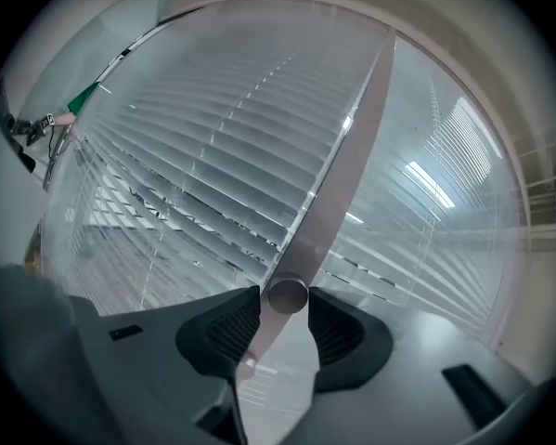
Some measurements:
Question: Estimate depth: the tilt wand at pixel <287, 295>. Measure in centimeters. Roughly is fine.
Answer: ~10 centimetres.

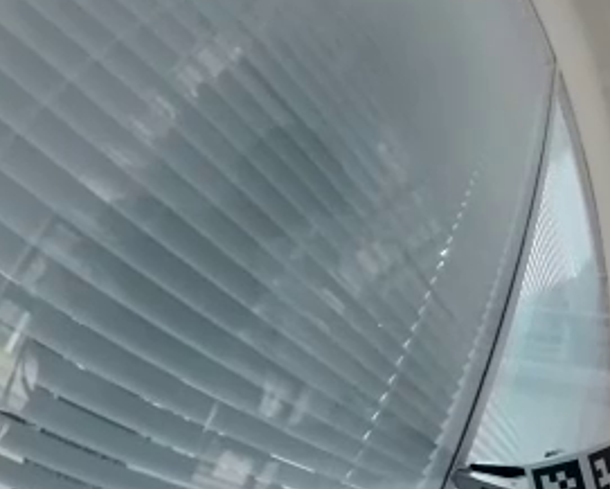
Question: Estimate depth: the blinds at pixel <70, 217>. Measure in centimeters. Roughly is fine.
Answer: ~16 centimetres.

